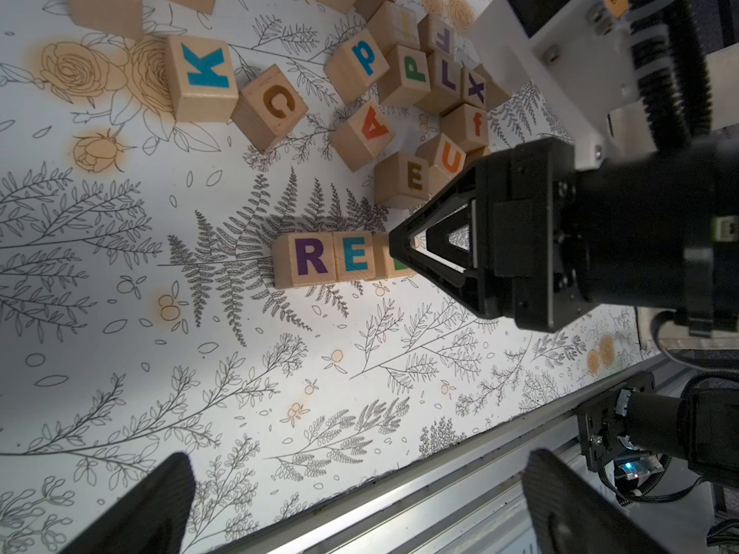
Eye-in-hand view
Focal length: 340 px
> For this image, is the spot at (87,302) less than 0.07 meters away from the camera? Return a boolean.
false
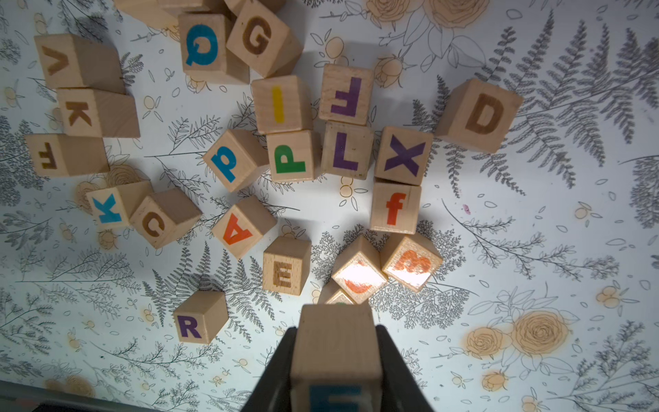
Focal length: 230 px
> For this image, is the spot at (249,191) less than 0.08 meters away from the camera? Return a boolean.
false
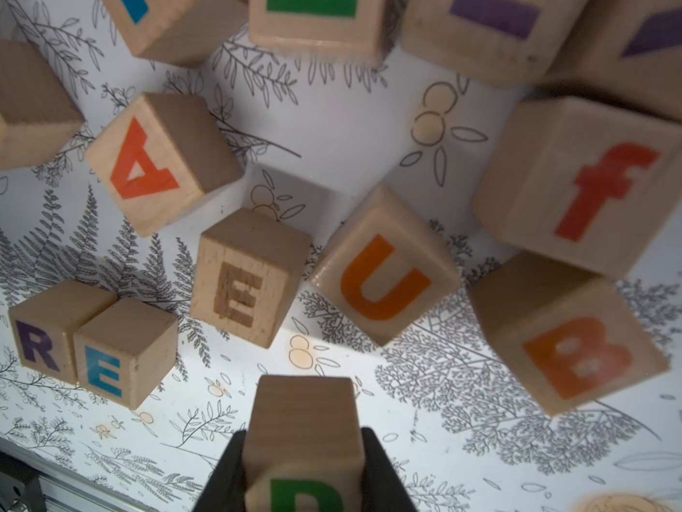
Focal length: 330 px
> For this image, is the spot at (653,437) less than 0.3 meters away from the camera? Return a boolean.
true
